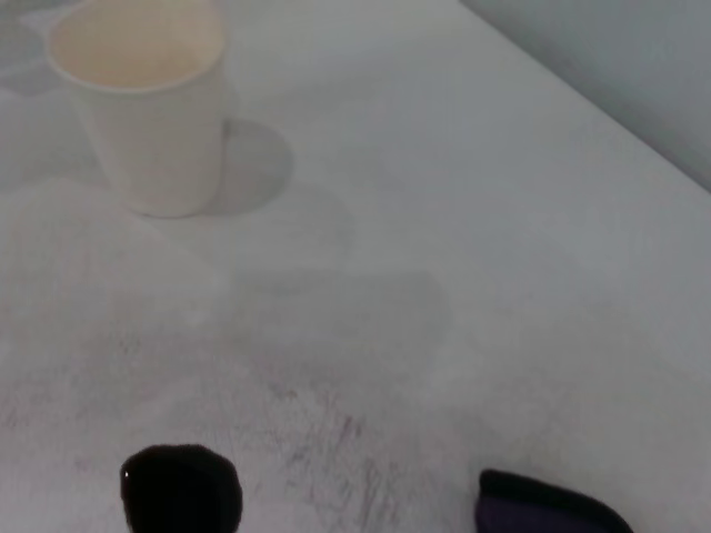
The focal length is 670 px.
Input: the depth at the rag at pixel (546, 511)? Roughly is fine.
Output: 24 cm.
Input: How far off is the point at (637, 415) from whoever took this picture? Roughly is fine.
Output: 28 cm.
Input: What is the distance between the camera and the point at (268, 209)? Roughly is fine.
Output: 33 cm.
Input: Check which of the point at (138, 168) and the point at (324, 117) is farther from the camera.
Output: The point at (324, 117).
Input: Who is nearer to the camera, the point at (369, 167) or the point at (131, 118)?
Output: The point at (131, 118).
Input: Need depth of the point at (482, 86) from the camera. Roughly is fine.
Output: 41 cm.
